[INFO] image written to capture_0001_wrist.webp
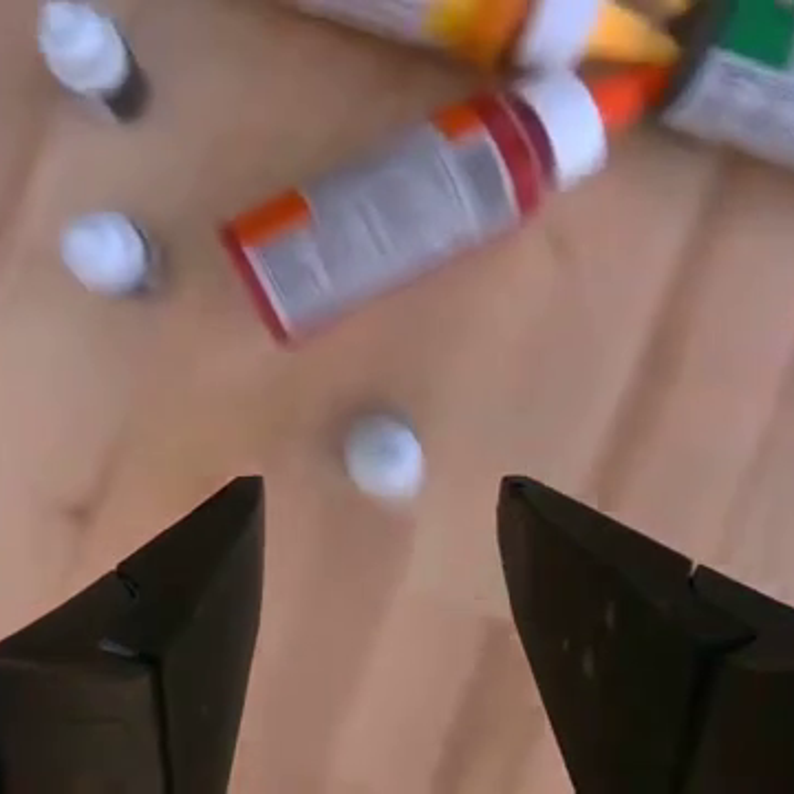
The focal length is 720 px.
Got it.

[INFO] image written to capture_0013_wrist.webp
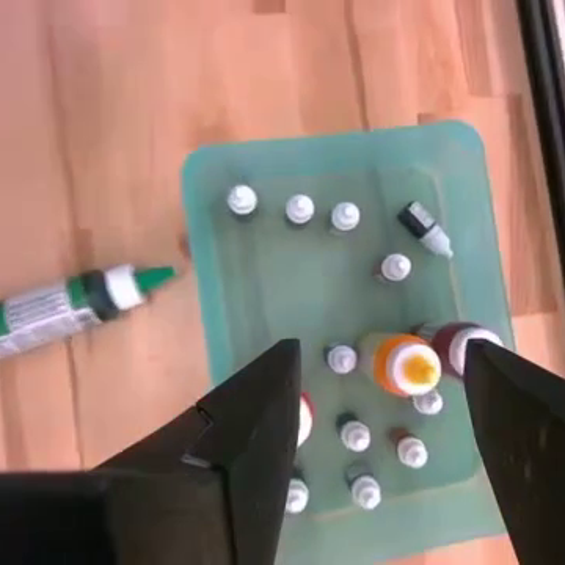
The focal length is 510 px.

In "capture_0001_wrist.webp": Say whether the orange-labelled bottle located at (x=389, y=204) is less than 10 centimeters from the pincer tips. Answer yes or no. yes
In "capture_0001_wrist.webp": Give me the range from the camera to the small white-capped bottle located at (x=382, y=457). 20 centimeters
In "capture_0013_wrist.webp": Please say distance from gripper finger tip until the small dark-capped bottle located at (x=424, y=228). 26 centimeters
